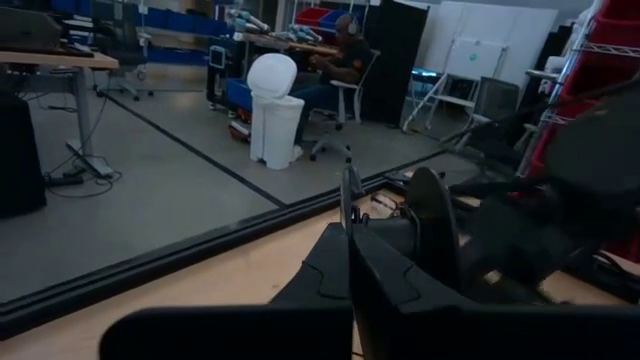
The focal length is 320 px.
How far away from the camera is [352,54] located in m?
3.019

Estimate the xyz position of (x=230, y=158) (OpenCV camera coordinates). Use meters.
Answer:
(-0.786, -0.209, 2.782)

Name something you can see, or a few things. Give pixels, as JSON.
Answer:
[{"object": "disc", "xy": [432, 225]}, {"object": "wire", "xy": [347, 204]}]

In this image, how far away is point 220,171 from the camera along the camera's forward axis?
250.3 centimetres

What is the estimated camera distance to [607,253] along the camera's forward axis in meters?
0.584

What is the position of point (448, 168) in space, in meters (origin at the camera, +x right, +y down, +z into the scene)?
(1.344, -0.153, 3.437)

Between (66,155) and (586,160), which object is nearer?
(586,160)

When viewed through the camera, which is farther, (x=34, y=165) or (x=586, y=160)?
(x=34, y=165)

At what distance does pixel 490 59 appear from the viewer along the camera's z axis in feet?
12.887

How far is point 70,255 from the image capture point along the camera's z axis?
140.2 cm

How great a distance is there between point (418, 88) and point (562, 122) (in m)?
3.621

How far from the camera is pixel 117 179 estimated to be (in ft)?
6.860

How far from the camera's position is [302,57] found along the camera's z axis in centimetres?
341.0

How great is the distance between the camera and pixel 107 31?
8.002 ft

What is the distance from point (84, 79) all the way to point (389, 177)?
7.335 ft

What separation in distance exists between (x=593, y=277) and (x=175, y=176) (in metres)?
2.318

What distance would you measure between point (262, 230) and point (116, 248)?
136.7 centimetres
